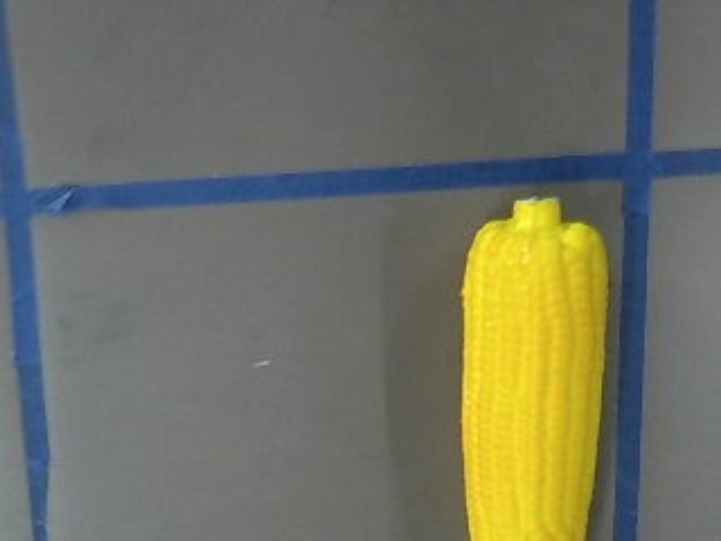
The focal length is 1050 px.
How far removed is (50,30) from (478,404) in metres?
0.207

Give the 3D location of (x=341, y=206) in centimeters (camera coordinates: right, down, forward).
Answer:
(-0.8, -2.4, 40.2)

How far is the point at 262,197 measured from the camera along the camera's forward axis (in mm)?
397

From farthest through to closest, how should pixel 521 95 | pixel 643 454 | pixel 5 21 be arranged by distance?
1. pixel 643 454
2. pixel 521 95
3. pixel 5 21

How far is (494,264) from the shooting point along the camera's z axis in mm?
375

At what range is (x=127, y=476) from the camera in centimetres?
40.8

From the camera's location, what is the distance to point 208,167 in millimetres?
393

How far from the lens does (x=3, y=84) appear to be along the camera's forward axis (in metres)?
0.377

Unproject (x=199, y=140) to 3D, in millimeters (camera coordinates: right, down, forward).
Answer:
(-60, -48, 391)

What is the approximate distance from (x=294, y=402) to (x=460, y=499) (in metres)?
0.081

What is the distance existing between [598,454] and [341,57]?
0.189 metres

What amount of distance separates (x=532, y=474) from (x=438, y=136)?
0.130 metres

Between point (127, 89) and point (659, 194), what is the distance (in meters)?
0.206

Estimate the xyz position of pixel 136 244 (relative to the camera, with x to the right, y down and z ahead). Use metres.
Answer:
(-0.085, -0.010, 0.394)

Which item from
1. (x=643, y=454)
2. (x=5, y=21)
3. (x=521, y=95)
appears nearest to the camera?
(x=5, y=21)

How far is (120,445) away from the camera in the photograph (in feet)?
1.332

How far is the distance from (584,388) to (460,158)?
0.097 meters

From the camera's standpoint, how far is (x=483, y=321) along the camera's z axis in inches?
14.94

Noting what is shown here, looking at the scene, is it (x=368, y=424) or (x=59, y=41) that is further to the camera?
(x=368, y=424)

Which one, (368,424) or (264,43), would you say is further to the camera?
(368,424)

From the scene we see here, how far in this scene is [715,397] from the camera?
437 millimetres

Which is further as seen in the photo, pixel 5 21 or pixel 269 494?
pixel 269 494

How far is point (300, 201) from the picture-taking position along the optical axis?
0.400 meters
